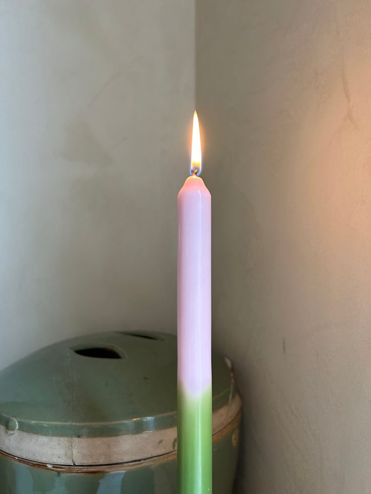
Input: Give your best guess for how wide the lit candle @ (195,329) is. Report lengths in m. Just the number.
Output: 0.021
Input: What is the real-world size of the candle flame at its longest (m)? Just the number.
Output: 0.044
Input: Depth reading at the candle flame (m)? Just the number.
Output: 0.424
